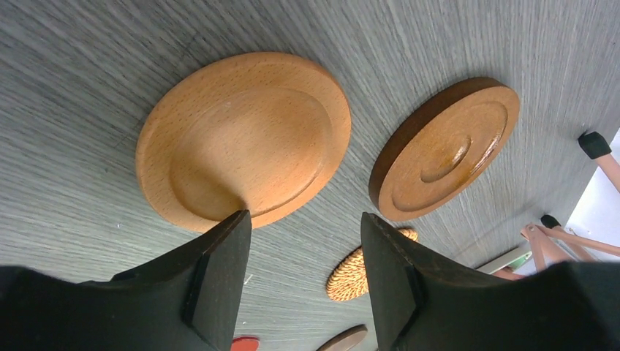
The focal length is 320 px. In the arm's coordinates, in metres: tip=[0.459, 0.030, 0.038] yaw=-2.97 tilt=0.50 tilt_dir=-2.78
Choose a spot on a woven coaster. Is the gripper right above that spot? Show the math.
Woven coaster: pixel (347, 283)
Spot straight below the gripper: (290, 195)
Error right in the image ~ 0.051 m
Error up in the image ~ -0.148 m
Image right, in the arm's axes = (cos(yaw), sin(yaw)) = (cos(-2.97), sin(-2.97)) = (-0.985, -0.171)
Image up, in the arm's axes = (-sin(yaw), cos(yaw)) = (0.171, -0.985)
Move = error right * image right + error up * image up = 0.051 * (-0.985, -0.171) + (-0.148) * (0.171, -0.985) = (-0.076, 0.137) m
New position = tip + move = (0.459, 0.030) + (-0.076, 0.137) = (0.383, 0.167) m
Length of the move = sqrt((-0.076)**2 + 0.137**2) = 0.157 m
Lined up (within 0.02 m)? 0.157 >= 0.02, so no
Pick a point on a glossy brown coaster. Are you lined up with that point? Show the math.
Glossy brown coaster: pixel (356, 334)
Spot straight below the gripper: (290, 195)
Error right in the image ~ 0.090 m
Error up in the image ~ -0.343 m
Image right, in the arm's axes = (cos(yaw), sin(yaw)) = (cos(-2.97), sin(-2.97)) = (-0.985, -0.171)
Image up, in the arm's axes = (-sin(yaw), cos(yaw)) = (0.171, -0.985)
Move = error right * image right + error up * image up = 0.090 * (-0.985, -0.171) + (-0.343) * (0.171, -0.985) = (-0.147, 0.322) m
New position = tip + move = (0.459, 0.030) + (-0.147, 0.322) = (0.312, 0.352) m
Length of the move = sqrt((-0.147)**2 + 0.322**2) = 0.354 m
Lined up (within 0.02 m)? 0.354 >= 0.02, so no
